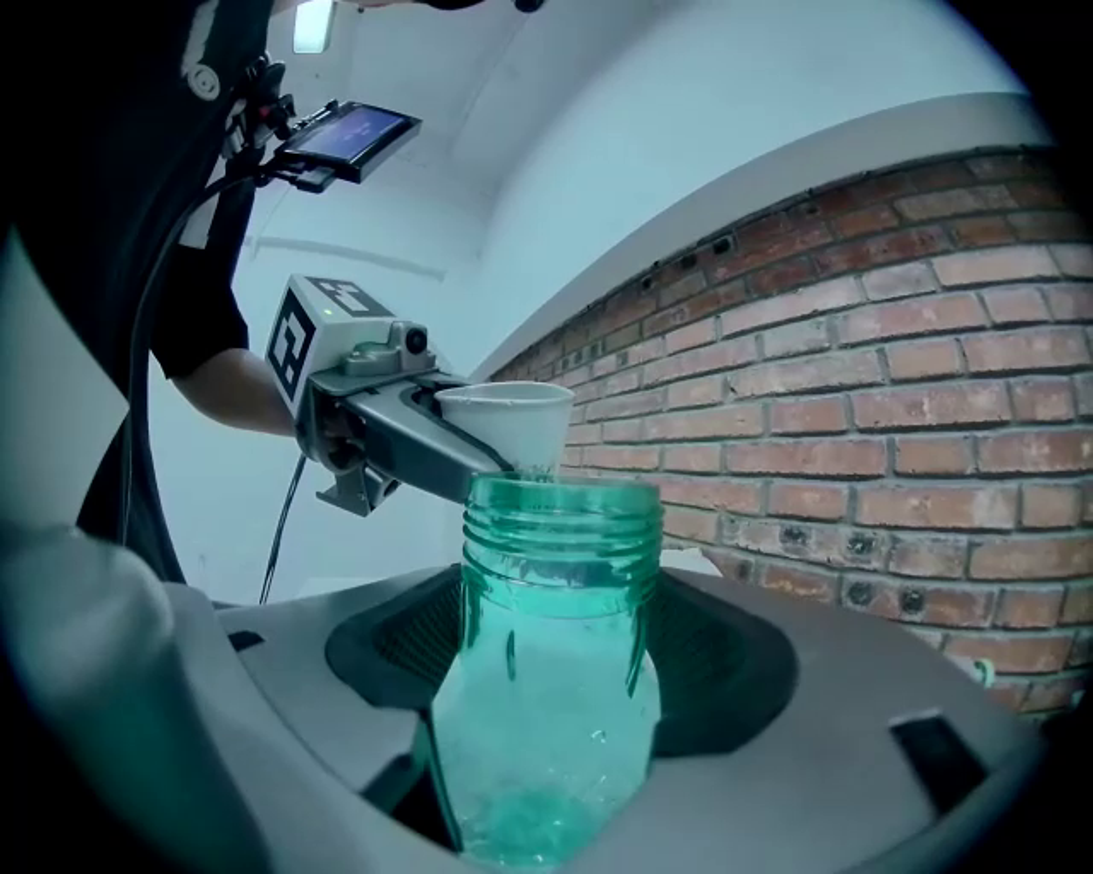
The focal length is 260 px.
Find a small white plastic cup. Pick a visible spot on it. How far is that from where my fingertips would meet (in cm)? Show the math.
Where the fingertips would meet: pixel (535, 559), depth ≈ 10.7 cm
Small white plastic cup: pixel (521, 420), depth ≈ 11.4 cm
Ahead = object depth - fingertip depth = 11.4 - 10.7 = 0.7 cm
Right of the fingertips ≈ -0.7 cm
Down from the fingertips ≈ -6.1 cm
Distance = sqrt(ahead^2 + right^2 + down^2) = sqrt(0.7^2 + (-0.7)^2 + (-6.1)^2) = 6.2 cm
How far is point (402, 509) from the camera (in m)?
1.154
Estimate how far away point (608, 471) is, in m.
0.568
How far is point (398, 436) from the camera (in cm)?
10.5
